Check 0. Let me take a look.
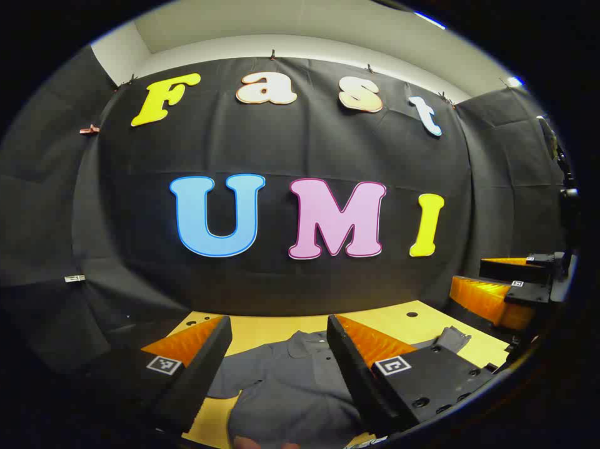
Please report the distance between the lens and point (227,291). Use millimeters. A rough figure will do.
698
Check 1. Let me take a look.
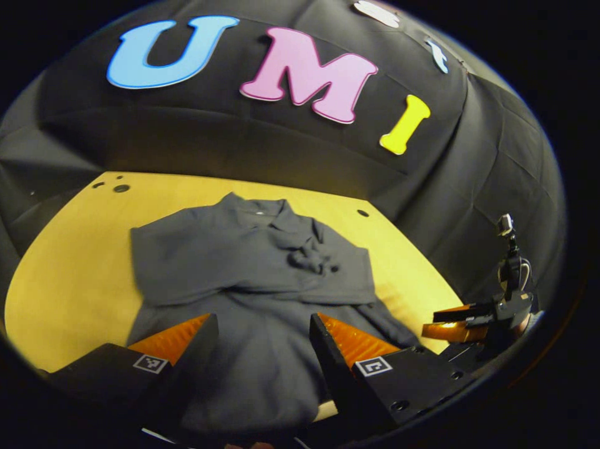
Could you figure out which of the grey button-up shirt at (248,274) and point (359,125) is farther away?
point (359,125)
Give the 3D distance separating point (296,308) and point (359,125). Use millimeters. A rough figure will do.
626
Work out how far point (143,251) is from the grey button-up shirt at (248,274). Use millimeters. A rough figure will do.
197
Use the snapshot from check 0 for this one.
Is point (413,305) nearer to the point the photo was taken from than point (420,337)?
Nope
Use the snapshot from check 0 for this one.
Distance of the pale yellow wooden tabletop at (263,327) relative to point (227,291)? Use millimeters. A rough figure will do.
216
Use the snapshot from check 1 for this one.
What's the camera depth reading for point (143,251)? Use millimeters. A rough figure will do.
269
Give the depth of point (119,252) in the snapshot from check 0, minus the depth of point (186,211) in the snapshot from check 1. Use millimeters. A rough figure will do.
159
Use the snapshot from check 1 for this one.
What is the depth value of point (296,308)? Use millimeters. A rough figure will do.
299
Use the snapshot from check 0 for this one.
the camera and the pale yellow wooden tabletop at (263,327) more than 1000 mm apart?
Nope
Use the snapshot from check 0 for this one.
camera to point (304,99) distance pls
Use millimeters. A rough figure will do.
651
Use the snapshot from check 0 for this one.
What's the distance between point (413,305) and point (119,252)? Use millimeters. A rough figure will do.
1372
